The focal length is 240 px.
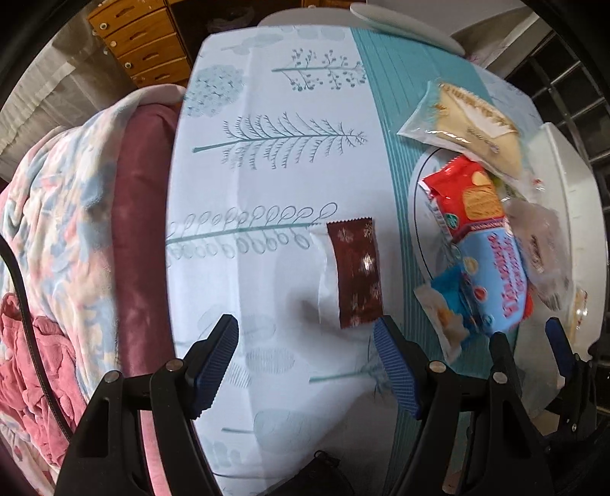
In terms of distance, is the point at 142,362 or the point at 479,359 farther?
the point at 142,362

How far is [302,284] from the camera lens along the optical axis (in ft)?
0.62

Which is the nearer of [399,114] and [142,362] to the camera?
[399,114]

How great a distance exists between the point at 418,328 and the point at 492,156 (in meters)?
0.18

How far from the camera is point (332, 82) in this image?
20.1 centimetres

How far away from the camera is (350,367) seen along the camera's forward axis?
0.610 ft

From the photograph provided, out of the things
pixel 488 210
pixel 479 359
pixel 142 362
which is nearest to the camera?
pixel 488 210

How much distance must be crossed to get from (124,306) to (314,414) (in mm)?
366

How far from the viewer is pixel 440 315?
0.18 m

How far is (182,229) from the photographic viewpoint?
18.6 cm

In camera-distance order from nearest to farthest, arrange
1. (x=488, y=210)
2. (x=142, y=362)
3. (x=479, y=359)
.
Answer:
(x=488, y=210), (x=479, y=359), (x=142, y=362)

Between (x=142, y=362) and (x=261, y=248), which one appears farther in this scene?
(x=142, y=362)

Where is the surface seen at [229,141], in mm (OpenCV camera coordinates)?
(-70, -110, 192)

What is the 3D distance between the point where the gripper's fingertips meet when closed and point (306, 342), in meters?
0.07

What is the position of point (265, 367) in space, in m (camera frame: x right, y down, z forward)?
(-0.033, 0.092, 0.183)

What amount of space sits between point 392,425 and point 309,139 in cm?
29.3

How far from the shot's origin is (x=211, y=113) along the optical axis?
193 mm

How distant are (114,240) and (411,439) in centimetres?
52.0

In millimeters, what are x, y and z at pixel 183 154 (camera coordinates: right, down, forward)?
(-117, -101, 190)

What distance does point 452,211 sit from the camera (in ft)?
0.54

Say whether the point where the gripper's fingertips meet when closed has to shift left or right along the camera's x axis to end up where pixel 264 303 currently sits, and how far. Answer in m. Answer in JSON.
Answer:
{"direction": "left", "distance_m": 0.032}

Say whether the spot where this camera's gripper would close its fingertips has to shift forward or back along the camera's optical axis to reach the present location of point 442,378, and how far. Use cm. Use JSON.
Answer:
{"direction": "back", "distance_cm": 6.6}

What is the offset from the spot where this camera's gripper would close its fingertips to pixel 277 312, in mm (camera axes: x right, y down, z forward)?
(-21, 8, 56)

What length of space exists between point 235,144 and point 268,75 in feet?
0.33

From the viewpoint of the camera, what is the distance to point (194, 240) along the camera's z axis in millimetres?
187

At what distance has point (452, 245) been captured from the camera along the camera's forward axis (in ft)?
0.59

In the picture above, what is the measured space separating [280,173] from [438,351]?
22.3 cm
